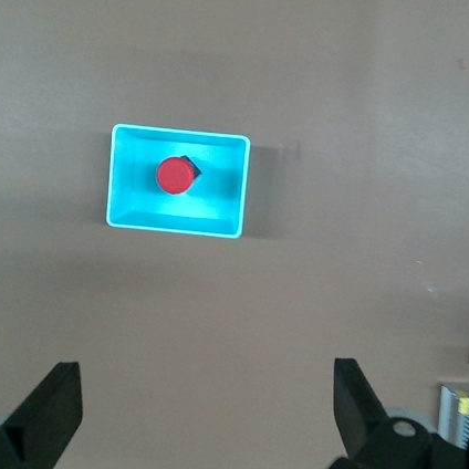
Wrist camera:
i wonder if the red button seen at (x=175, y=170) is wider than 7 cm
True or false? false
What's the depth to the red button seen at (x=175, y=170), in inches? 18 in from the camera.
